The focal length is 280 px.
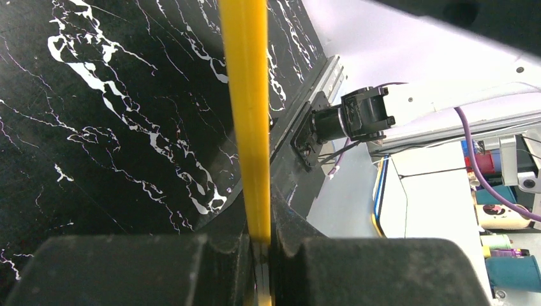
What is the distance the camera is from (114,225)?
22.0 centimetres

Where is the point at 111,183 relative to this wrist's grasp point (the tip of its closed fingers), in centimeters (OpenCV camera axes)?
(-12.4, 0.5, 7.4)

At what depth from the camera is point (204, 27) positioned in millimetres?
345

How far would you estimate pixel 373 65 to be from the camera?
70.7cm

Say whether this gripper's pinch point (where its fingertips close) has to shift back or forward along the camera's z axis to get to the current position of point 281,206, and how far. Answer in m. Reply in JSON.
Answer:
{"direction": "back", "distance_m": 0.044}

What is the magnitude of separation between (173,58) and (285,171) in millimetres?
229

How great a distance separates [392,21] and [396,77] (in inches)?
5.51

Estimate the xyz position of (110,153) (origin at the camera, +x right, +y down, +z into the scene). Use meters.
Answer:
(-0.128, -0.001, 0.226)

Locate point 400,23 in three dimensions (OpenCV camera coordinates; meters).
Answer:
(0.309, -0.302, 0.623)

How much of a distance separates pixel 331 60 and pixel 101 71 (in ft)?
1.920

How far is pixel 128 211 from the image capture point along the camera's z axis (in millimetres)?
230

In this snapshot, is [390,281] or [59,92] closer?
[390,281]

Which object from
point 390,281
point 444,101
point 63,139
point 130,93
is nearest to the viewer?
point 390,281

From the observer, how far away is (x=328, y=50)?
722mm

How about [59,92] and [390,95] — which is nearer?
[59,92]

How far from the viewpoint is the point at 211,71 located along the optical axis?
13.43 inches

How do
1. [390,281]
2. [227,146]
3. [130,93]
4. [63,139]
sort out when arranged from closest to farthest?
1. [390,281]
2. [63,139]
3. [130,93]
4. [227,146]

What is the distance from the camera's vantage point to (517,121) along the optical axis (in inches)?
24.96

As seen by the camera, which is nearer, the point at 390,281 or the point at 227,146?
the point at 390,281

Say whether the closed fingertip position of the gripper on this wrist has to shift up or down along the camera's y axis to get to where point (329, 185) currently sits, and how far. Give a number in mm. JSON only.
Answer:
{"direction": "down", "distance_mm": 43}

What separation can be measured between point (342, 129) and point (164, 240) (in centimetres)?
48.0

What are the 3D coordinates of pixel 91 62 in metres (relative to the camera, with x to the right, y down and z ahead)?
(-0.145, -0.078, 0.228)

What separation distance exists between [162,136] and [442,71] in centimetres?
68.0

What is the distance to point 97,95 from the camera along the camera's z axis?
227mm

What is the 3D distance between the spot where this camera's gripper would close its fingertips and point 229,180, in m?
0.188

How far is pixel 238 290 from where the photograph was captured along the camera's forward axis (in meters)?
0.058

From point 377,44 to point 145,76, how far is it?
1.960 feet
